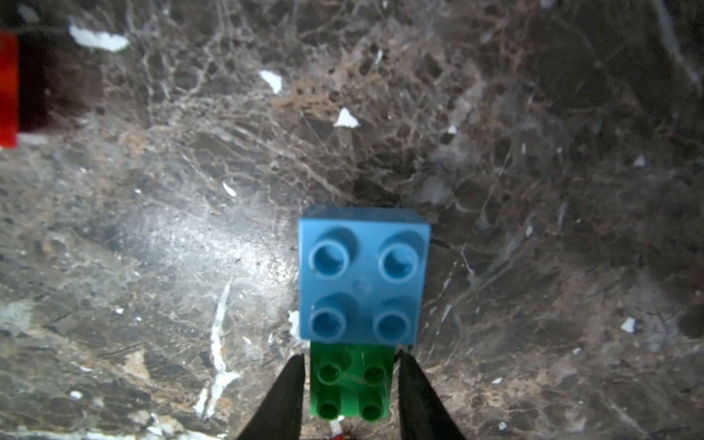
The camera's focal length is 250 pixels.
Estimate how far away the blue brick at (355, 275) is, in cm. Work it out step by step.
True size ≈ 3.2 cm
Opposite edges: (299, 273), (424, 278)
Apparent size = √((424 - 299)² + (278 - 273)²) = 125 px
Distance from the camera = focal length × true size / apparent size = 250 × 3.2 / 125 = 6.4 cm
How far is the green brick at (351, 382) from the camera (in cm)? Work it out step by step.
True size ≈ 2.8 cm
Opposite edges: (310, 380), (390, 384)
Apparent size = √((390 - 310)² + (384 - 380)²) = 80 px
Distance from the camera = focal length × true size / apparent size = 250 × 2.8 / 80 = 8.8 cm
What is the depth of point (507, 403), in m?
0.12
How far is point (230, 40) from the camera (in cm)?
8.3
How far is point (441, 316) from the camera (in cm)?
11.0
